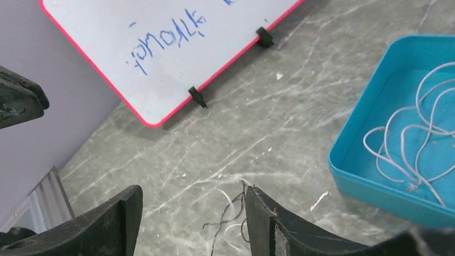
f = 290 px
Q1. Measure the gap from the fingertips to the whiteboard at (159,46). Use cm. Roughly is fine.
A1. The whiteboard sits 41 cm from the gripper's fingertips.

